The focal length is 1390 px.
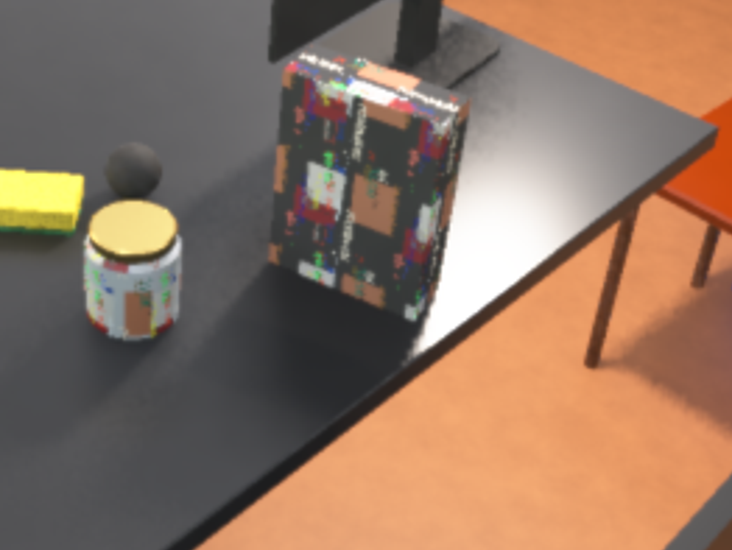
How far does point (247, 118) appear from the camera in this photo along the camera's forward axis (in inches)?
60.11

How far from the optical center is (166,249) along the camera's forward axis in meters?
1.176

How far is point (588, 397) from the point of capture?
2.633 meters

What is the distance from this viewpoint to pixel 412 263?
49.06 inches

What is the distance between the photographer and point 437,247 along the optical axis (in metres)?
1.264

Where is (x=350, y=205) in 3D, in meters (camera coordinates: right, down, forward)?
(-0.014, -0.063, 1.244)

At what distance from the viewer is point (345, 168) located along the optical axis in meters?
1.225

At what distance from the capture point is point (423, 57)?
1648 millimetres

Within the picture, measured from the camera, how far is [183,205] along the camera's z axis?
4.551ft

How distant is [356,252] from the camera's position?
1271mm

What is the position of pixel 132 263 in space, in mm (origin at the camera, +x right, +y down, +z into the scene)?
(-198, -10, 1166)

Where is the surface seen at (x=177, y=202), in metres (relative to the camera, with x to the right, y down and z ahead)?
(-0.190, -0.074, 1.390)
